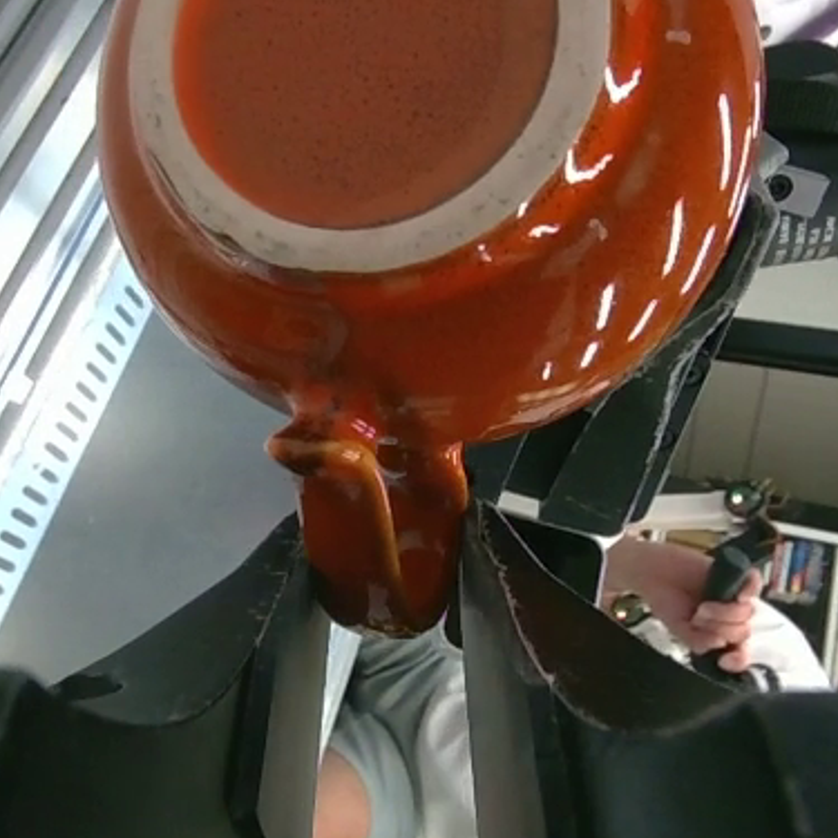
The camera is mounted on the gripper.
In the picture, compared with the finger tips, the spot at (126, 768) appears lower.
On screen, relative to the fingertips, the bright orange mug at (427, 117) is higher.
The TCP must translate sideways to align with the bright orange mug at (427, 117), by 0.3 centimetres right.
